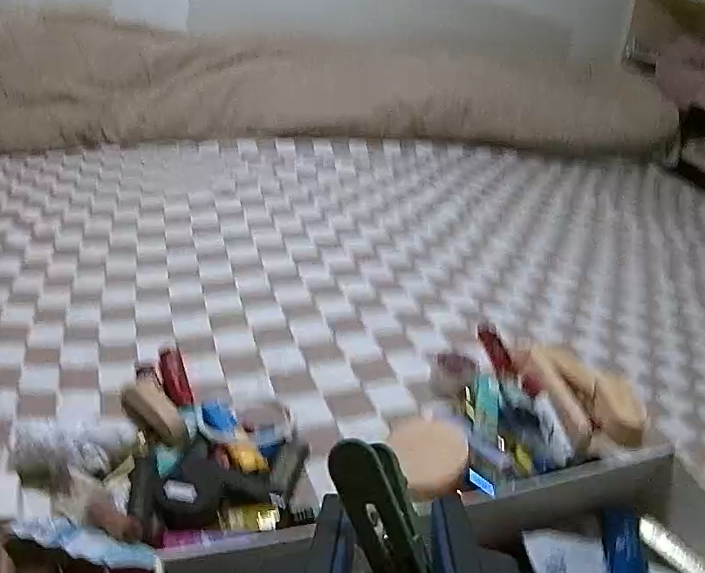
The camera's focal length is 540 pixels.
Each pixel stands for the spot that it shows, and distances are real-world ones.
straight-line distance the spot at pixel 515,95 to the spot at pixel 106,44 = 37.8 in
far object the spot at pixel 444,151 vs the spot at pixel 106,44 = the spot at pixel 444,151
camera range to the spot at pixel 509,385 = 19.1 in
